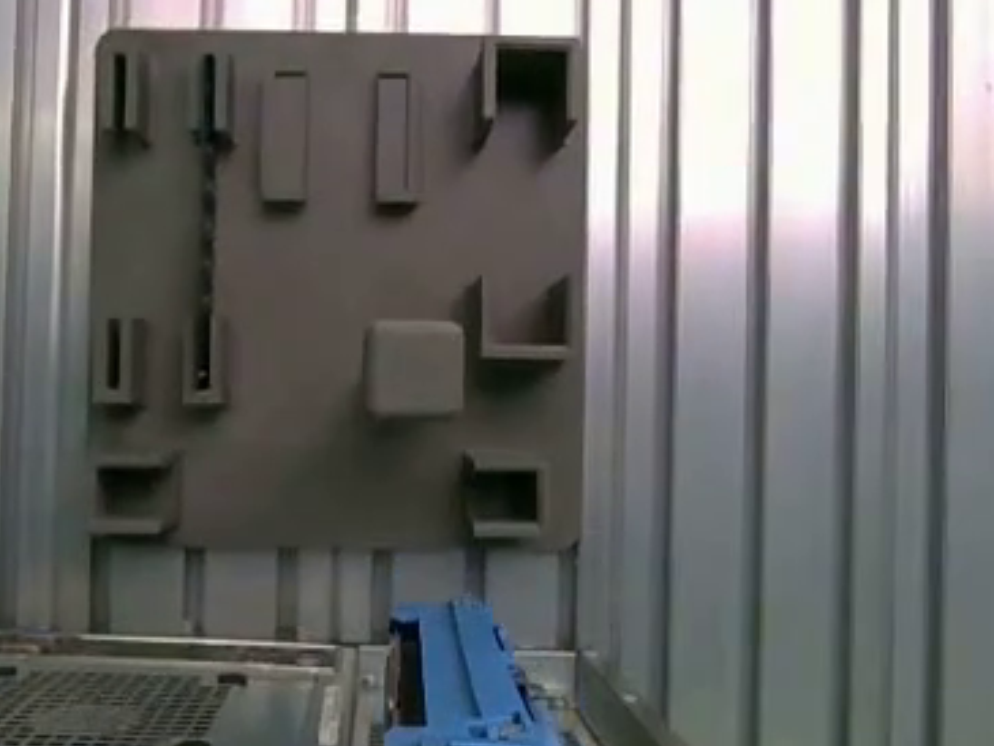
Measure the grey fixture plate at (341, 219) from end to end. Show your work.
Actual size: about 21.4 cm
Endpoints: (333, 547), (339, 38)
Apparent size = sqrt((339 - 333)^2 + (547 - 38)^2) = 509 px
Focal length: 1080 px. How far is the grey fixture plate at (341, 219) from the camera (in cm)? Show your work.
Depth = focal length * actual size / apparent size = 1080 * 21.4 / 509 = 45.4 cm
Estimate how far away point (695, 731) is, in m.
0.46
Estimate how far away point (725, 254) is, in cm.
46.3
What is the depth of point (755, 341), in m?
0.46
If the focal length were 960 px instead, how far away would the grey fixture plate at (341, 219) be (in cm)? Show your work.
Depth = focal length * actual size / apparent size = 960 * 21.4 / 509 = 40.4 cm
